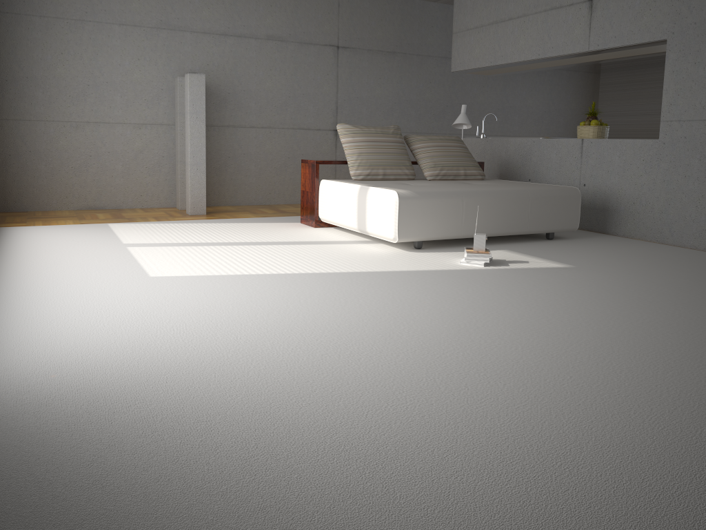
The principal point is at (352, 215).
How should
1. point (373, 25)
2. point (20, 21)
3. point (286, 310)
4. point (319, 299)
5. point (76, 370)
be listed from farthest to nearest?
point (373, 25)
point (20, 21)
point (319, 299)
point (286, 310)
point (76, 370)

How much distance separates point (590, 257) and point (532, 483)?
381cm

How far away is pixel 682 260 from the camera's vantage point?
5.07m

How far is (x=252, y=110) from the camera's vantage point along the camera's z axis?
850cm

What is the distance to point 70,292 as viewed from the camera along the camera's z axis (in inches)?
141

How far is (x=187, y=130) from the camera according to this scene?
725 centimetres

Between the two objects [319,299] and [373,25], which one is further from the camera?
[373,25]

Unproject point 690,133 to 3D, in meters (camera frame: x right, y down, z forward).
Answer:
(3.13, -0.77, 5.66)

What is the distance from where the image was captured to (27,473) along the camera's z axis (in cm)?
166

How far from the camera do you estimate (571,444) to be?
6.20 feet

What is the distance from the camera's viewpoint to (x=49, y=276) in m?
3.98

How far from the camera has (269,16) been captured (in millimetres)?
8452

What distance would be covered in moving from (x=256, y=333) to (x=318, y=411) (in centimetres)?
90

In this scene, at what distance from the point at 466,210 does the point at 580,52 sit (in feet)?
8.87

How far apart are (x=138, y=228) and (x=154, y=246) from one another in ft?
3.55

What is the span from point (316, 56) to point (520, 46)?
2913 mm

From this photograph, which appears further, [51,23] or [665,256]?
[51,23]

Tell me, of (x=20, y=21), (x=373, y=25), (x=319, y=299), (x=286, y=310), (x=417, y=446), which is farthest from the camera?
(x=373, y=25)

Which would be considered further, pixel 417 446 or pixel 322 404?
pixel 322 404

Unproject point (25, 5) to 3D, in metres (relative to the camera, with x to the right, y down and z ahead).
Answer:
(-3.82, -2.45, 7.11)

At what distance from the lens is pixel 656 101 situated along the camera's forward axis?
1047 centimetres

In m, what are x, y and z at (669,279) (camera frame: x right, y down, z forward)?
(2.25, 0.45, 4.33)

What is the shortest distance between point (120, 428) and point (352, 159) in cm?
469
